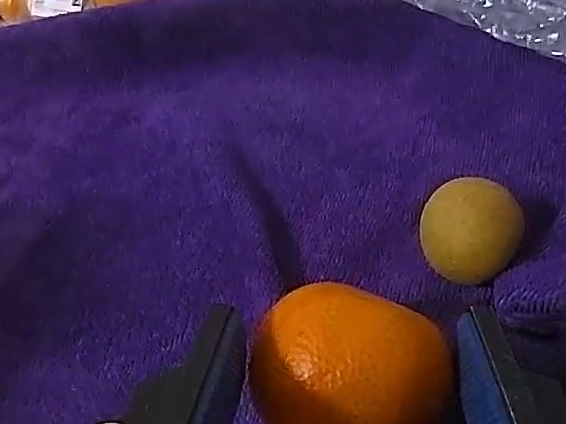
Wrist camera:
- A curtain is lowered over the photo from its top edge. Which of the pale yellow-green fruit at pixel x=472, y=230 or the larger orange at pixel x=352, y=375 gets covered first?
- the pale yellow-green fruit
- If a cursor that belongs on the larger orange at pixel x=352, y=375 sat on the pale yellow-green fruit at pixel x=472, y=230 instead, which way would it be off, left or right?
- right
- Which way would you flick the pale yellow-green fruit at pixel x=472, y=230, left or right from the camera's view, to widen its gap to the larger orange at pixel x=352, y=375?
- right
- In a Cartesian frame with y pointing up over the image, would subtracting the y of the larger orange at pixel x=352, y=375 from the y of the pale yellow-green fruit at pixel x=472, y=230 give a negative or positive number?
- positive
